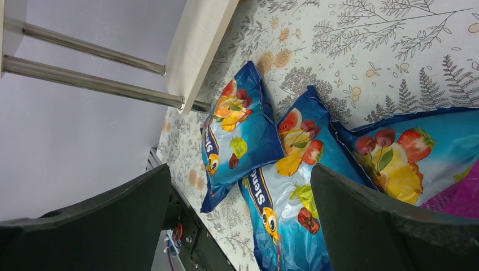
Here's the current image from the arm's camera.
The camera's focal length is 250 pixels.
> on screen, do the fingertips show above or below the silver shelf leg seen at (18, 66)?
In the photo, the fingertips are below the silver shelf leg seen at (18, 66).
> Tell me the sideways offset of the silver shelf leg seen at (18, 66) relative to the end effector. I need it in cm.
Approximately 31.3 centimetres left.
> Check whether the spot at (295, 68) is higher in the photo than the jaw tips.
Yes.
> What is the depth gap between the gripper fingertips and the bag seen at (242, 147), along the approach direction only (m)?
0.140 metres ahead.
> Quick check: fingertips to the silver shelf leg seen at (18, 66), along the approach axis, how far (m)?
0.214 metres along the approach axis.
